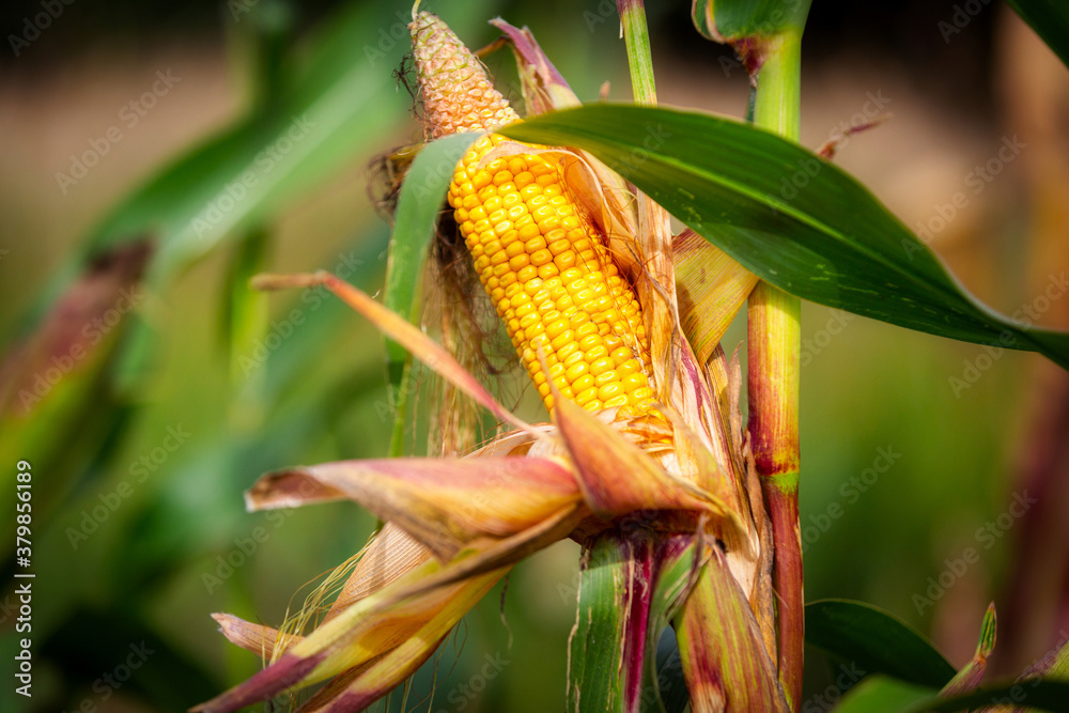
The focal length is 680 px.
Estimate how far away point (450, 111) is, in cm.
30.2
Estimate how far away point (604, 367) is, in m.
0.283
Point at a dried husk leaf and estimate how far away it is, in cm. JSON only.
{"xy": [432, 493], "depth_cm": 22.6}
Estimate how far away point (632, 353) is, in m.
0.288
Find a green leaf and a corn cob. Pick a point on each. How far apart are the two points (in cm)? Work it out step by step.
Green leaf: at (415, 256), depth ≈ 22.4 cm
Corn cob: at (533, 244), depth ≈ 28.9 cm
Difference across the image ≈ 4.2 cm
Depth difference = 28.9 - 22.4 = 6.5 cm
Total distance = sqrt(difference across the image^2 + depth difference^2) = sqrt(4.2^2 + 6.5^2) = 7.7 cm
